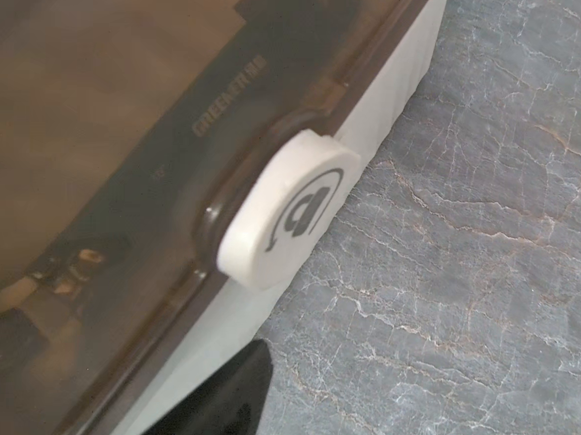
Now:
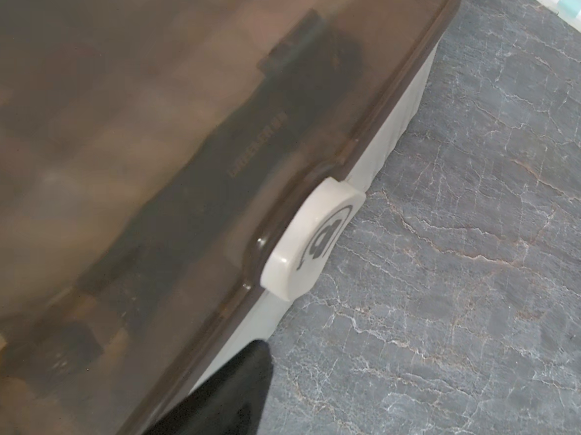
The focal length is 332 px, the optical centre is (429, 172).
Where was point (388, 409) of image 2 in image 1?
[397, 400]
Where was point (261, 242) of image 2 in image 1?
[212, 212]
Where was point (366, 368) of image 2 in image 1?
[373, 355]
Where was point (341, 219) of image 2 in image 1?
[329, 187]
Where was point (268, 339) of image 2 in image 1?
[264, 326]
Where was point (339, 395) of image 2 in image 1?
[343, 384]
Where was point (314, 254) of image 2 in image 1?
[294, 230]
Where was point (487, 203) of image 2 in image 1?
[508, 174]
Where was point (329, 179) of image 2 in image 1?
[307, 132]
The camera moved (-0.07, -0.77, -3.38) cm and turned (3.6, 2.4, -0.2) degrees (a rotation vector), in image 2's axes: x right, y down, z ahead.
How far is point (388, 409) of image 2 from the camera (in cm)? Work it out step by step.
In image 1: (397, 400)
Lens distortion: small, but non-square pixels can throw off triangulation
Depth ≈ 24.1 cm
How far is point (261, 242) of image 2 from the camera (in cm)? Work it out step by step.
In image 1: (212, 212)
Lens distortion: small
Without the rotation = (212, 212) rotated by (-3.6, -2.4, 0.2) degrees = (189, 234)
Shift in x = 189 − 261 = -72 px
Pixels from centre = 189 − 429 = -240 px
Depth = (focal length × move right − pixels from centre × move ahead) ÷ shift = (332 × (-0.07) − (-240) × (-3.38)) ÷ (-72) = (-23.24 − 811.2) ÷ (-72) = -834.44 ÷ (-72) = 11.6 cm
